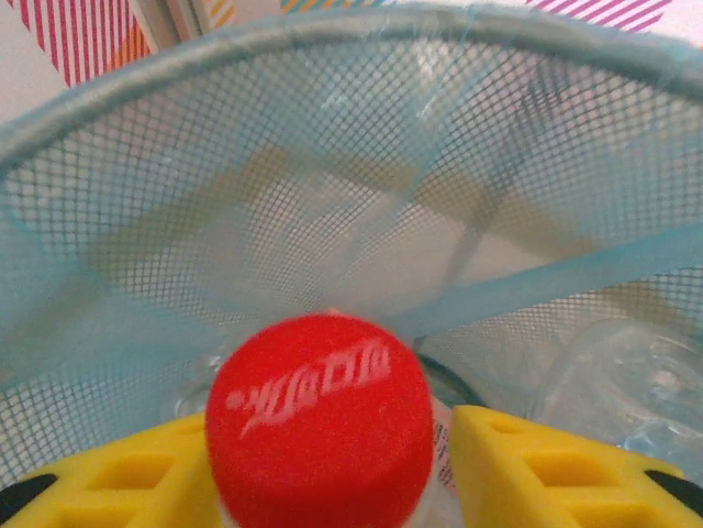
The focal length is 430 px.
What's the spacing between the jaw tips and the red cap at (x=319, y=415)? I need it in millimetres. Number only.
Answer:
30
